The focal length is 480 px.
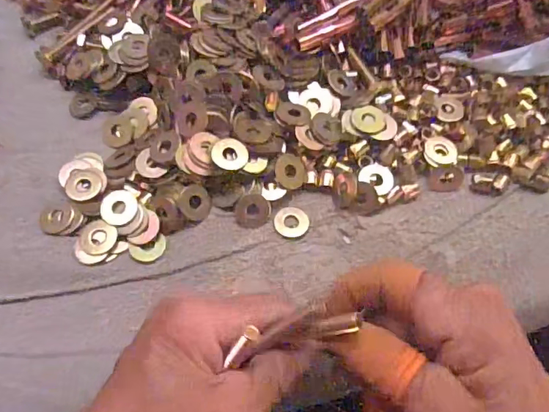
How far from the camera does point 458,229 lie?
0.291 metres

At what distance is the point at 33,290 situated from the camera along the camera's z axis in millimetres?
262

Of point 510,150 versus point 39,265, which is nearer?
point 39,265

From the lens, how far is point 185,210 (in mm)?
278

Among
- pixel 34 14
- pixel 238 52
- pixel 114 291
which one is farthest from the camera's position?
pixel 34 14

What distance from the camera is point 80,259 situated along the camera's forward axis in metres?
0.270

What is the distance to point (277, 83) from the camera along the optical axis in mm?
300

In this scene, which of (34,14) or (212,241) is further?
(34,14)

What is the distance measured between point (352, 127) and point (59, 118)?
191 mm

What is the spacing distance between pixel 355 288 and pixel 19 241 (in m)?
0.193

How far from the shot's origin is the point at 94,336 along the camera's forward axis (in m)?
0.254

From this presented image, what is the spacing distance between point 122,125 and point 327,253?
0.504 feet

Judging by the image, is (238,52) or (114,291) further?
(238,52)

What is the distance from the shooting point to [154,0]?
1.071 feet

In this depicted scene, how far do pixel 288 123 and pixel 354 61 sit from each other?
77mm

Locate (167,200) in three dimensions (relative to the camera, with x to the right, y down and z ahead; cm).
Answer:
(-6.2, -0.3, 27.9)

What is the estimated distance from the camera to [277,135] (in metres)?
0.291

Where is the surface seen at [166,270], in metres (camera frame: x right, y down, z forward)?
(-0.061, 0.036, 0.271)

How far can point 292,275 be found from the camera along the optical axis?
0.275 metres

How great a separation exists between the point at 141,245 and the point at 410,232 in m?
0.157

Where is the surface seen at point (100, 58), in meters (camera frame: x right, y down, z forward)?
(-0.114, -0.096, 0.311)

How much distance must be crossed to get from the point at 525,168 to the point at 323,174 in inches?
4.93

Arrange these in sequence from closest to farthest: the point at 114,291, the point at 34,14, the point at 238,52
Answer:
the point at 114,291 < the point at 238,52 < the point at 34,14
